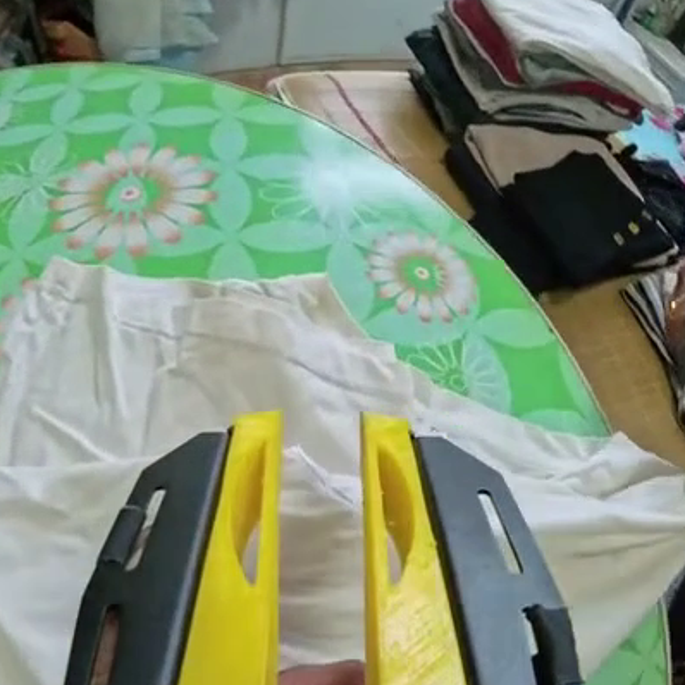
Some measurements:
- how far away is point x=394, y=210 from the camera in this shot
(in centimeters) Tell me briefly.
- About 39.3 centimetres.
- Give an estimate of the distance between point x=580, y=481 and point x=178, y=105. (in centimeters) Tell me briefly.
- roughly 47.1 centimetres
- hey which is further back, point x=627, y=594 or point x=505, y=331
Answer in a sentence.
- It's point x=505, y=331.
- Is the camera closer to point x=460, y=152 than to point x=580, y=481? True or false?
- False
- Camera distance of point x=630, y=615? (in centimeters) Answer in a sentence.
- That's 25.0 centimetres.
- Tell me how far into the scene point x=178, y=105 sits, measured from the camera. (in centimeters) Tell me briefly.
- 43.2 centimetres from the camera.
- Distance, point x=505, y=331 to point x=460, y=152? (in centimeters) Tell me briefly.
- Close to 67.9 centimetres.
